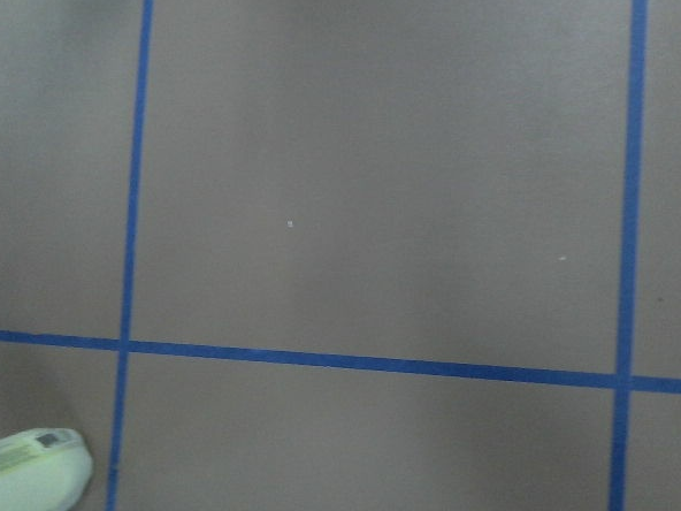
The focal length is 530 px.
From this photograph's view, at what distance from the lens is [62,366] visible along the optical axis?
477 millimetres

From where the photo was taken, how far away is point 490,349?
0.386 m

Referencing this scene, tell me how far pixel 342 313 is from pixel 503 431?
0.474ft

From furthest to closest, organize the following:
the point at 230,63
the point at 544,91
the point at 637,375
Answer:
the point at 230,63
the point at 544,91
the point at 637,375

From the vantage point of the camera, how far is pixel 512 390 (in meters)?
0.381

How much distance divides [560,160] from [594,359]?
0.465 ft

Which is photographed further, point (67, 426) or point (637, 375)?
point (67, 426)

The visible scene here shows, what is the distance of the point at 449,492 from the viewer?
1.274 feet

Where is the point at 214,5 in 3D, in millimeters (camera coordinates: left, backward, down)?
(109, -456, -216)

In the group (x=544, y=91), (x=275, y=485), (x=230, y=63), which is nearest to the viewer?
(x=544, y=91)

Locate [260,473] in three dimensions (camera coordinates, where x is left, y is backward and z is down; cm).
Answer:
(6.4, -42.5, 17.4)

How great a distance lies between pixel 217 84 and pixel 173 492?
345 millimetres

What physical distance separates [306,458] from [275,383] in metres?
0.062

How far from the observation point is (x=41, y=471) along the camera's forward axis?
405 millimetres

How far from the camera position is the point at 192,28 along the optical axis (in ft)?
1.512

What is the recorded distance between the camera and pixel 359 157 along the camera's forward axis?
1.368ft

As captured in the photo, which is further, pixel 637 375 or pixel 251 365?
pixel 251 365

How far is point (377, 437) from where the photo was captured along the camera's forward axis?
40.3 centimetres

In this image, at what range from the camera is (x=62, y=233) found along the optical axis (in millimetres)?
485

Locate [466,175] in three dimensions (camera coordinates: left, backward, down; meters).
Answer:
(-0.094, -0.395, -0.060)

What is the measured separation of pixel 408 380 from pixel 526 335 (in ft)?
0.300

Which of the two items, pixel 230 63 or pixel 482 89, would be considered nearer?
pixel 482 89

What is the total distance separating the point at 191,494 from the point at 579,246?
36.1 cm
